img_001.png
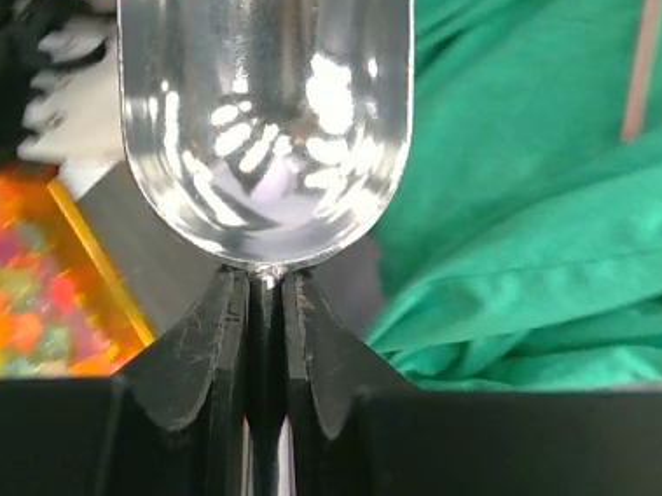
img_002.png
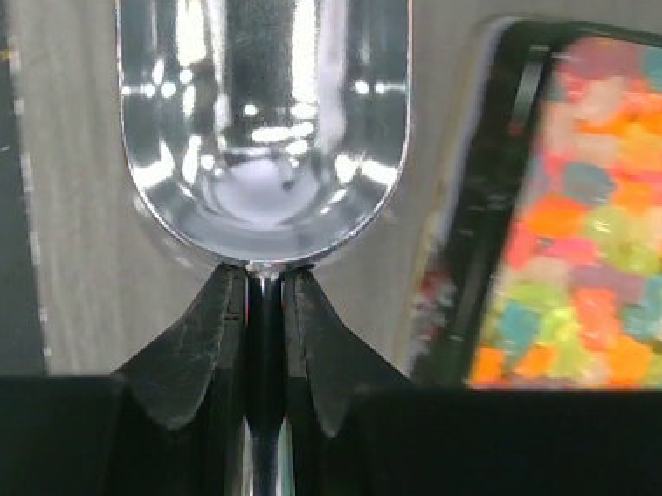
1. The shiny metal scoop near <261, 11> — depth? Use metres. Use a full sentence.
By my estimate, the shiny metal scoop near <261, 11> is 0.136 meters from the camera.
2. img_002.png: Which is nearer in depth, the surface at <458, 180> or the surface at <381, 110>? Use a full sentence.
Measured from the camera, the closer of the surface at <458, 180> and the surface at <381, 110> is the surface at <381, 110>.
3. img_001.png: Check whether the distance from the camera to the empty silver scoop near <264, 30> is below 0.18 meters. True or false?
true
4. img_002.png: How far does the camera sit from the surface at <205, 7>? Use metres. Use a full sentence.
The surface at <205, 7> is at a depth of 0.137 meters.
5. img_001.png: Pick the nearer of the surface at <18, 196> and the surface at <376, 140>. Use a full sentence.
Between the surface at <18, 196> and the surface at <376, 140>, the lens is nearest to the surface at <376, 140>.
